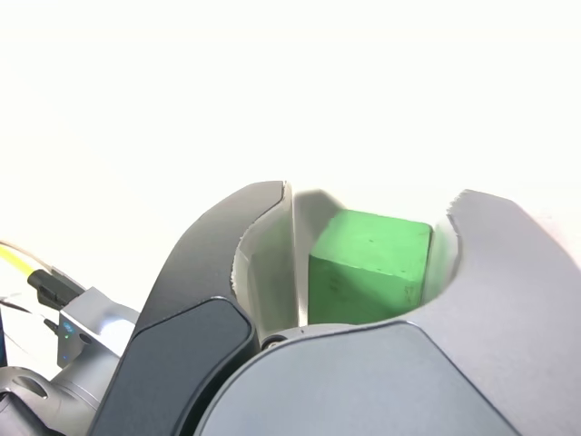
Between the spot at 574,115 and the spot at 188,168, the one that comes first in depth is the spot at 574,115.
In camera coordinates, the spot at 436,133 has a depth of 4.9 inches.
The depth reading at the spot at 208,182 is 7.0 inches.
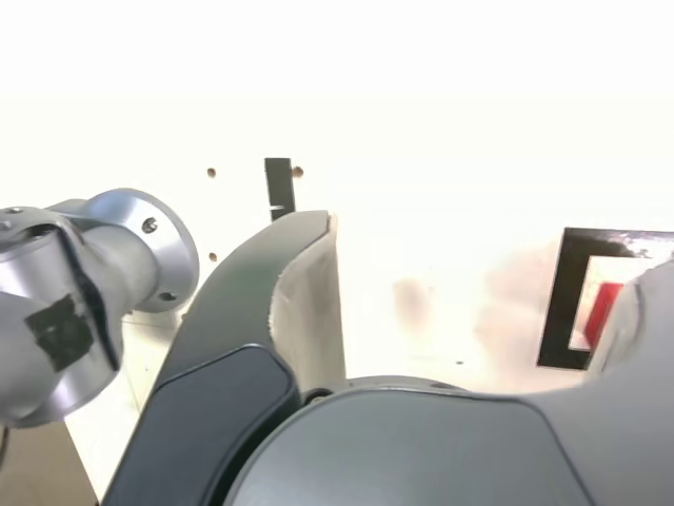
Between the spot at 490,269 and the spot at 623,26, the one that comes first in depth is the spot at 623,26.
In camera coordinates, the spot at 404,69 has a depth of 9.2 inches.
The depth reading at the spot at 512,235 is 10.2 inches.
